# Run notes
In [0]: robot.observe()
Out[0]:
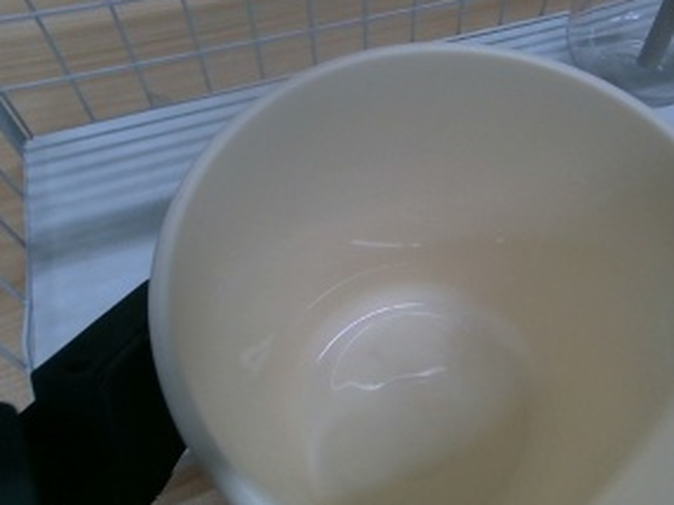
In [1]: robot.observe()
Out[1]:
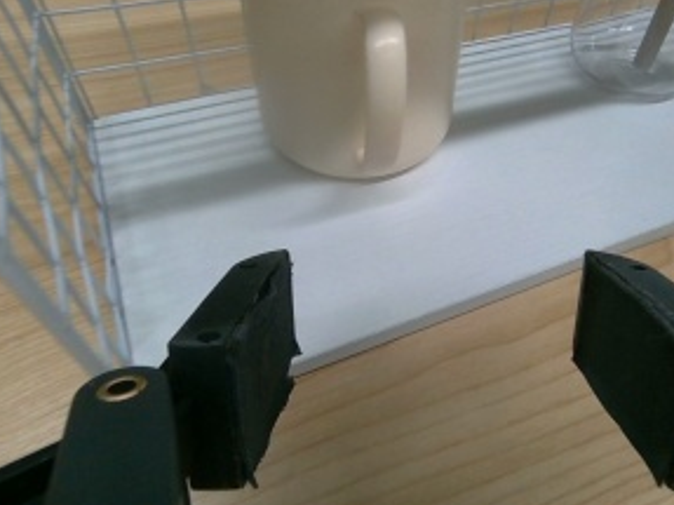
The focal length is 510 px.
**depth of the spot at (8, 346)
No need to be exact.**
19 centimetres

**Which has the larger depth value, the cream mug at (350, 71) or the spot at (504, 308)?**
the spot at (504, 308)

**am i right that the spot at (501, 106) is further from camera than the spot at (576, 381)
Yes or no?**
yes

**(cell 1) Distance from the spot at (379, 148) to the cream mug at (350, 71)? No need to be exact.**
3 centimetres

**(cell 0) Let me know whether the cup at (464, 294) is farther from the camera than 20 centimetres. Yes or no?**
no

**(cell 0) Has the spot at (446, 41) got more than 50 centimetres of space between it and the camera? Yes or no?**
no

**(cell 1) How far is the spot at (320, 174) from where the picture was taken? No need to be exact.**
22 centimetres

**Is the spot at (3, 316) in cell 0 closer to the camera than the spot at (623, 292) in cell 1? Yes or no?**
no

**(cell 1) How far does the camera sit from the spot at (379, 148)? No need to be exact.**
16 centimetres

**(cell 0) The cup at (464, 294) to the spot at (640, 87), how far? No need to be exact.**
16 centimetres

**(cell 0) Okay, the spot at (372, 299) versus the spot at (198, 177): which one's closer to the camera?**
the spot at (198, 177)

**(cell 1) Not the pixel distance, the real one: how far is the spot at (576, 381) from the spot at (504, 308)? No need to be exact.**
4 centimetres

